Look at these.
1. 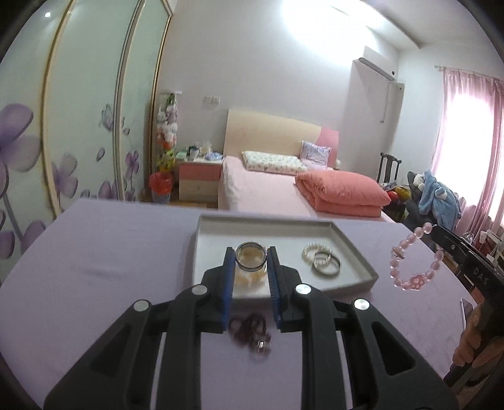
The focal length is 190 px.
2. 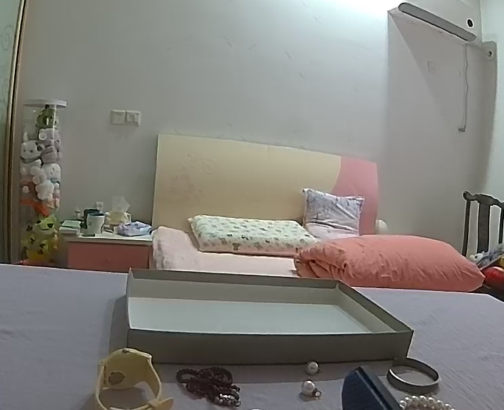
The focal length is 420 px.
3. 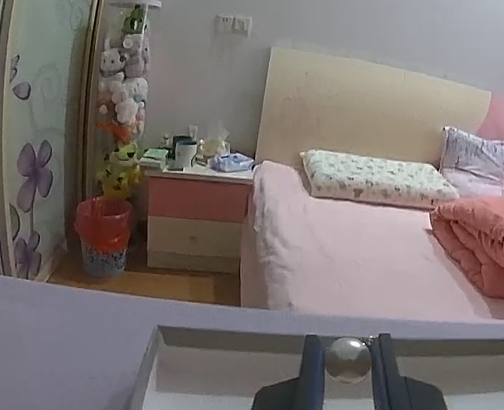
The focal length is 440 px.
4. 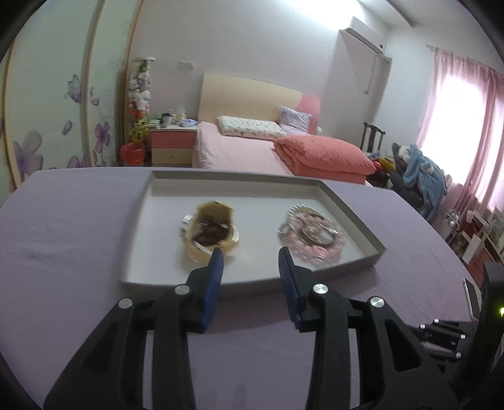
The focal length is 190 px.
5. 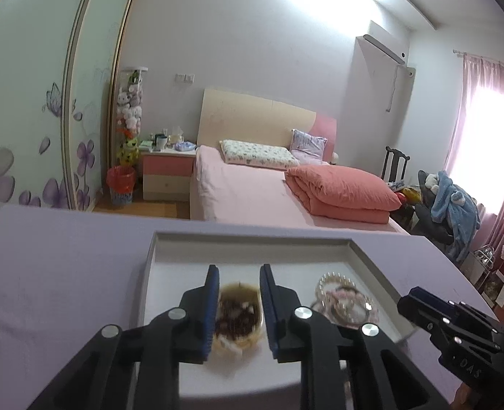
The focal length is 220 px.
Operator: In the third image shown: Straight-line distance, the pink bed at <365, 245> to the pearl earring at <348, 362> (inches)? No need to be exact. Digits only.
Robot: 50
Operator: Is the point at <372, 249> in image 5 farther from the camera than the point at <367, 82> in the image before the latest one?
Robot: No
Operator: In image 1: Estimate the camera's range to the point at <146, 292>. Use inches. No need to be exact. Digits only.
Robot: 9
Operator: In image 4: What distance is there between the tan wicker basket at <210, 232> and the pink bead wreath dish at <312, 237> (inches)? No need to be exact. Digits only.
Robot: 6
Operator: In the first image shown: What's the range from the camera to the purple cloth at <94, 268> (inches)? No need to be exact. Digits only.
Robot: 9
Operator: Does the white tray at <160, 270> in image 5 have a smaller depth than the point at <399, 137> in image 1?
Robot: Yes
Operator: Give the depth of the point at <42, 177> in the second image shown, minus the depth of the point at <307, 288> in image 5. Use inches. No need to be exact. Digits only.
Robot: 70
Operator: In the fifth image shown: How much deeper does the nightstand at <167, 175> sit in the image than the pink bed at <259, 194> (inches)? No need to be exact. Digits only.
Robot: 18
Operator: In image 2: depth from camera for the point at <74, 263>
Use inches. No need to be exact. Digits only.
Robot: 80
